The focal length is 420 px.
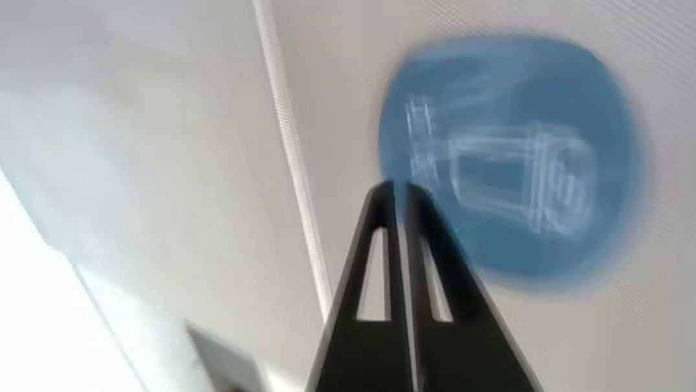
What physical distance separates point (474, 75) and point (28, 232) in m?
0.708

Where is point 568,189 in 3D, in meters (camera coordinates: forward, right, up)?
(0.167, 0.090, 0.003)

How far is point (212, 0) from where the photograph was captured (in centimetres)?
22.6

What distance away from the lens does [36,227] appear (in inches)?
25.25

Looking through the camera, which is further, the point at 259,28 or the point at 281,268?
the point at 281,268

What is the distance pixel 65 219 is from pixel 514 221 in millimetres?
564

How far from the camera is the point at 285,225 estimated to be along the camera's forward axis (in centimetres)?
28.7

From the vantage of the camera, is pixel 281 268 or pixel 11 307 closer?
pixel 281 268

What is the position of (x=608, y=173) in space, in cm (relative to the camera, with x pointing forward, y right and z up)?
(15.5, 9.9, 0.9)

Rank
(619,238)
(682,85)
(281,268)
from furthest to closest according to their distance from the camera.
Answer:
(281,268) → (619,238) → (682,85)

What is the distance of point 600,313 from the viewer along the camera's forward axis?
186 mm

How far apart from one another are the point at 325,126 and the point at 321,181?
3.7 cm

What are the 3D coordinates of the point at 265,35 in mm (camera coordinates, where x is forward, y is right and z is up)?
(223, -43, 84)

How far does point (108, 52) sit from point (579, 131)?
1.016ft

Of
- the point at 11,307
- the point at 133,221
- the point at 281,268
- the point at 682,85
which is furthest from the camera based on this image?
the point at 11,307

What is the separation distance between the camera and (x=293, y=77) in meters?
0.230

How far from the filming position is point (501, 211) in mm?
190

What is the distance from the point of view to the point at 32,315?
650mm

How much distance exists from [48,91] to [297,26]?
303 mm

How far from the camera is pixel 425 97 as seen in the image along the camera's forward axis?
0.188 m

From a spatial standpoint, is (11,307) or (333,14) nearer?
(333,14)

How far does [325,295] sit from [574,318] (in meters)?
0.166

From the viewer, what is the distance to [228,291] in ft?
1.261
